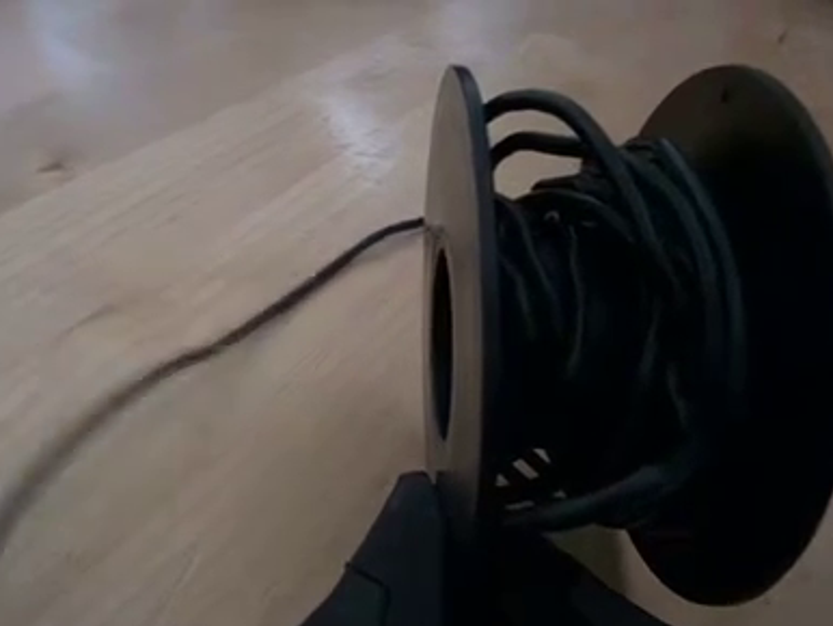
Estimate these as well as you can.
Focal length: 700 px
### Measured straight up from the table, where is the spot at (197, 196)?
Its height is 0 mm.

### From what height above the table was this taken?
It's 98 mm up.

